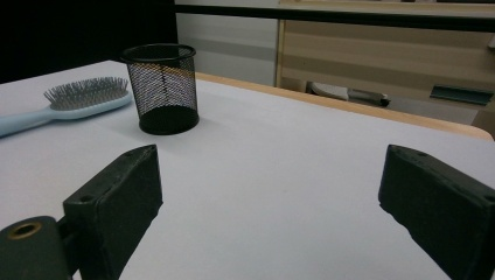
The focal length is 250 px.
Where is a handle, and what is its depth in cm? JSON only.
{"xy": [14, 123], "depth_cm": 32.2}
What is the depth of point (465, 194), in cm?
6.3
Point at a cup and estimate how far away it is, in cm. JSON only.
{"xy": [160, 62], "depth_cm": 28.2}
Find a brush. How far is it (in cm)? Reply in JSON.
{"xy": [83, 98], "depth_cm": 37.5}
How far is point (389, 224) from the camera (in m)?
0.20
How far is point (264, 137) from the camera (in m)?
0.33
